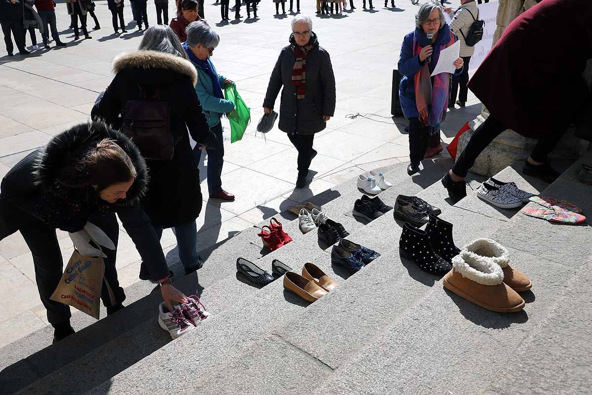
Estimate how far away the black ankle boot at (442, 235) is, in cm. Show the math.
Opposite edges: (430, 214), (451, 262)
True size across the view ≈ 34.3 cm
Size in pixels = √((451 − 430)² + (262 − 214)²) = 52 px
Focal length ≈ 500 px
Depth = focal length × true size / size in pixels = 500 × 34.3 / 52 = 329.8 cm
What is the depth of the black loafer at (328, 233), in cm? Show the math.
Opposite edges: (317, 235), (339, 235)
True size across the view ≈ 18.2 cm
Size in pixels = 339 − 317 = 22 px
Depth = focal length × true size / size in pixels = 500 × 18.2 / 22 = 413.6 cm
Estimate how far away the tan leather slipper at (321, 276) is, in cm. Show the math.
Opposite edges: (303, 266), (335, 287)
True size across the view ≈ 26.5 cm
Size in pixels = √((335 − 303)² + (287 − 266)²) = 38 px
Depth = focal length × true size / size in pixels = 500 × 26.5 / 38 = 348.7 cm
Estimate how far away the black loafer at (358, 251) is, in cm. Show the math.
Opposite edges: (339, 240), (374, 259)
True size across the view ≈ 28.8 cm
Size in pixels = √((374 − 339)² + (259 − 240)²) = 40 px
Depth = focal length × true size / size in pixels = 500 × 28.8 / 40 = 360.0 cm
